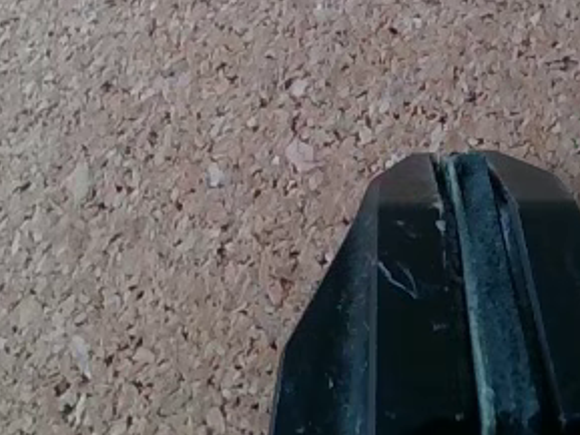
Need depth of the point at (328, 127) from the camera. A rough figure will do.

The camera is 112 millimetres from the point at (328, 127).

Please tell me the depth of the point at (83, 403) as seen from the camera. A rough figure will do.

It's about 109 millimetres away.

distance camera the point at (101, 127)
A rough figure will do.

Roughly 122 millimetres from the viewpoint.

